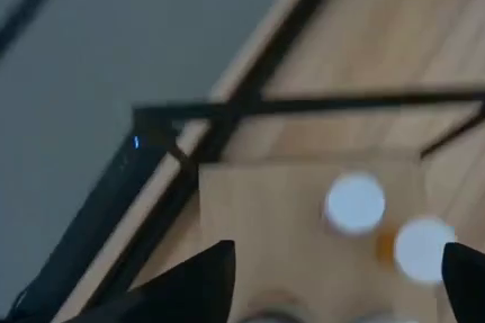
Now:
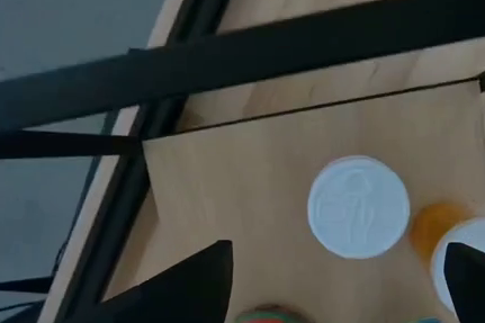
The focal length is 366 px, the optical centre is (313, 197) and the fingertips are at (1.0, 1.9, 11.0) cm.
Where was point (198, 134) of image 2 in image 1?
[240, 169]
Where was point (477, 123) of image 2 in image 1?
[419, 179]
